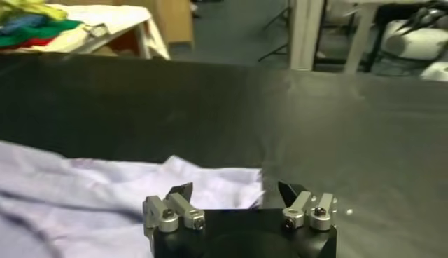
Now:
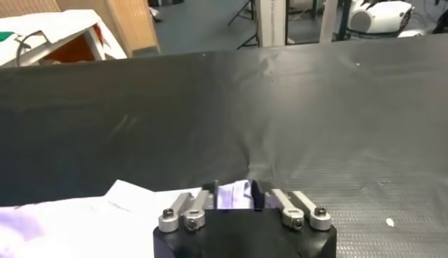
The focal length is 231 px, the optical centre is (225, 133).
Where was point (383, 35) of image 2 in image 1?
[417, 62]
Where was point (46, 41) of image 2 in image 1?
[107, 32]
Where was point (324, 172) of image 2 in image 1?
[315, 174]
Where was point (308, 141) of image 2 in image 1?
[309, 151]
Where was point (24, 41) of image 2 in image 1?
[91, 31]
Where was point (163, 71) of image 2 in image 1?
[205, 77]
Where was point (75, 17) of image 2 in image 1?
[131, 13]
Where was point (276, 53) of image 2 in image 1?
[300, 77]
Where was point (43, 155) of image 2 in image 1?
[115, 129]
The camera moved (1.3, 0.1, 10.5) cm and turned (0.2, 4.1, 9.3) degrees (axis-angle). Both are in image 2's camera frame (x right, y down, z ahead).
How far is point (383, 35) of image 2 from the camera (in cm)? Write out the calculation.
Same point in image 1: (417, 62)
Lens distortion: small
Corrected for the turn = (417, 62) rotated by (-0.2, -4.1, -9.3) degrees = (378, 39)
Parallax in x = 378 − 383 = -5 px, too small to triangulate
Depth by eye ≈ 222.1 cm
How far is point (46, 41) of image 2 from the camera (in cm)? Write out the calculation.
Same point in image 1: (107, 32)
Lens distortion: small
Corrected for the turn = (107, 32) rotated by (-0.2, -4.1, -9.3) degrees = (70, 51)
Parallax in x = 70 − 46 = 24 px
Pixels from centre = 70 − 225 = -155 px
Depth = (focal length × move right − pixels from centre × move ahead) / parallax = (231 × 1.3 − (-155) × 10.5) / 24 = (300.3 − (-1627.5)) / 24 = 1927.8 / 24 = 80.3 cm
